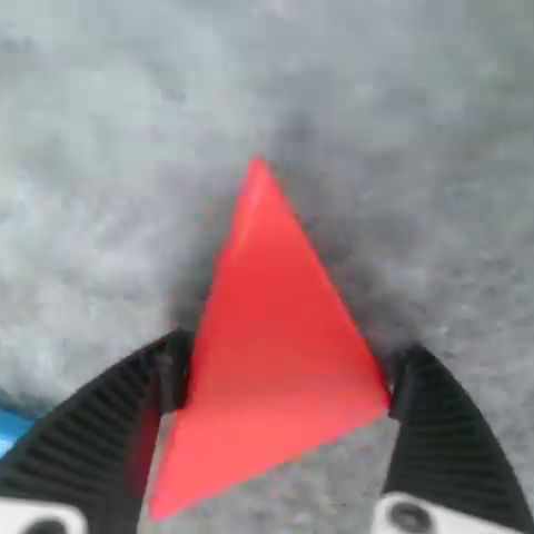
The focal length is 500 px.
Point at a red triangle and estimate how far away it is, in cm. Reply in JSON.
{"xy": [285, 375], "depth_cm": 11.0}
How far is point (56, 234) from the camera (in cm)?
10.7
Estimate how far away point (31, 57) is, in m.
0.090
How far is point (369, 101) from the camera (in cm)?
8.8
